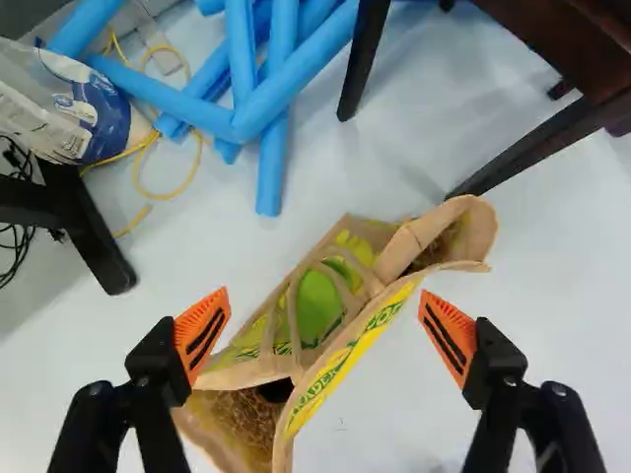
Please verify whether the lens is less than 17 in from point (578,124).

Yes.

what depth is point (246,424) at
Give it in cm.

34.0 cm.

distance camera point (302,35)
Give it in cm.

53.8 cm.

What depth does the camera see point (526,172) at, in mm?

597 mm.

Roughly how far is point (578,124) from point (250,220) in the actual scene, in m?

0.587 m.

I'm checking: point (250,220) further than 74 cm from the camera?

No.

